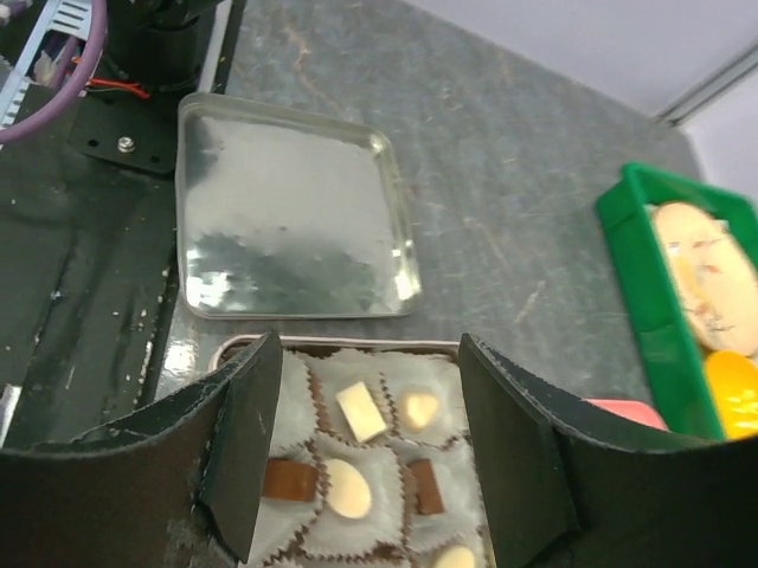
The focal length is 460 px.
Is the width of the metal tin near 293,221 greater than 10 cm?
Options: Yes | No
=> Yes
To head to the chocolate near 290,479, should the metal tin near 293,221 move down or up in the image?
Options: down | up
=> down
